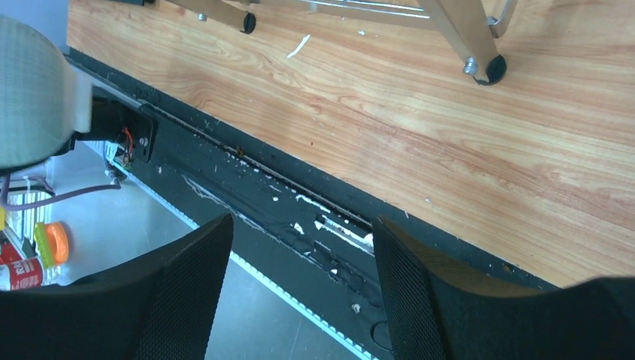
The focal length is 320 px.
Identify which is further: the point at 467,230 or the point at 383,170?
the point at 383,170

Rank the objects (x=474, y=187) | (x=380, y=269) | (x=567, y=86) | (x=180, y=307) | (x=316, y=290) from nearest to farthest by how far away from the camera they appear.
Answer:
(x=180, y=307) < (x=380, y=269) < (x=567, y=86) < (x=474, y=187) < (x=316, y=290)

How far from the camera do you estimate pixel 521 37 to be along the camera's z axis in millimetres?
232

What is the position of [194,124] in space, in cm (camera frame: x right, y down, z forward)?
(-16.6, -7.5, 44.5)

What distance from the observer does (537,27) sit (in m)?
0.226

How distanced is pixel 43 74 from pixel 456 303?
283 millimetres

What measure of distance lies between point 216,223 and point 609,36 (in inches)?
10.48

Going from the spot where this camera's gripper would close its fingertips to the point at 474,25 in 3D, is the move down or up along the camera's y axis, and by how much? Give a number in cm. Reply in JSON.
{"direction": "up", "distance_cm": 9.2}

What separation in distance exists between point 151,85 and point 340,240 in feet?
1.225

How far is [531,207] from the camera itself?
0.239m

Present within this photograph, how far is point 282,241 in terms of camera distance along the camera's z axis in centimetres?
37.0

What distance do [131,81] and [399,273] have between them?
560 mm

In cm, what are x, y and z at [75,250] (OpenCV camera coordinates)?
(-52.0, 15.6, 69.4)

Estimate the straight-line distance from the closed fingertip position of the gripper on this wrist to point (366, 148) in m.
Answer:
0.173

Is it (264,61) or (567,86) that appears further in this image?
(264,61)

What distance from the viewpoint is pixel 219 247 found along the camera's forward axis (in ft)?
0.415

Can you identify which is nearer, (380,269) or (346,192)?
(380,269)

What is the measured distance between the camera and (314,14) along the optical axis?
323 mm

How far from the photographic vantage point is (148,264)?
0.086m

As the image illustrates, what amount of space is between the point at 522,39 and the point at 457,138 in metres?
0.082

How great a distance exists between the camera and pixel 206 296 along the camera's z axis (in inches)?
4.39

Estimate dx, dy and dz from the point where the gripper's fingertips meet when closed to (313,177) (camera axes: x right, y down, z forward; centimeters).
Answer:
(0.5, -2.0, 19.7)

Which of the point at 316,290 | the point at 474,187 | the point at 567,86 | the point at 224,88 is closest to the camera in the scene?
the point at 567,86

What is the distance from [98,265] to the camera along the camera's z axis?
636mm

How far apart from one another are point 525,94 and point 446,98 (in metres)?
0.055

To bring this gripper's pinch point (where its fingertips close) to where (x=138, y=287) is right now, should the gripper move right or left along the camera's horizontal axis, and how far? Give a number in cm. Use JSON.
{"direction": "left", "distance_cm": 3.2}

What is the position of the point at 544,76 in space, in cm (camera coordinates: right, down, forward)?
(16.3, -7.2, 22.7)
